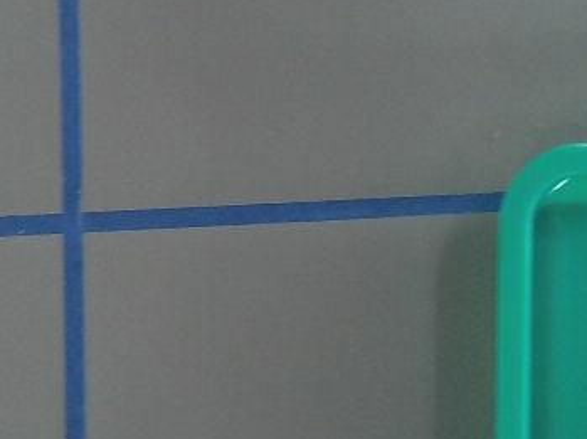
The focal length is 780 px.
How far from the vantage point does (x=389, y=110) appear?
393mm

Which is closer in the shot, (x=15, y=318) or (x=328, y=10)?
(x=15, y=318)

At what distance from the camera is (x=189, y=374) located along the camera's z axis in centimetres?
37.5

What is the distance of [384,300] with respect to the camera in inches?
15.22

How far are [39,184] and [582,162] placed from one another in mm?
254

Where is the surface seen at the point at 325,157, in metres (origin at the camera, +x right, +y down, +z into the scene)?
(0.015, -0.031, 0.388)

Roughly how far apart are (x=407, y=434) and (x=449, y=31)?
0.200 metres

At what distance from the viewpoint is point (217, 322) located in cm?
37.8

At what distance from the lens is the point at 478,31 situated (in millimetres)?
400

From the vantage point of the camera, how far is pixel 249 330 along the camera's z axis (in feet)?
1.244

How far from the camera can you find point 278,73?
38.9cm

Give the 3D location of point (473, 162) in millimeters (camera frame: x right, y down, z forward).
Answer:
(88, -28, 395)

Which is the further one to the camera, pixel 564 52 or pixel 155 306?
pixel 564 52

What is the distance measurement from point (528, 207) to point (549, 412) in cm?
10.3

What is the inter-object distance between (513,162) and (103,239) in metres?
0.205

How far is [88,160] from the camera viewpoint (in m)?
0.376

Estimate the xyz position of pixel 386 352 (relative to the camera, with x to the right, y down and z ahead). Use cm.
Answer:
(4.5, 6.5, 38.5)

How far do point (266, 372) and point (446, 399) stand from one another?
8.9 centimetres

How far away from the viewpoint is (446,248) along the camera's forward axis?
1.284ft

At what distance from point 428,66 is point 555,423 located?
185mm
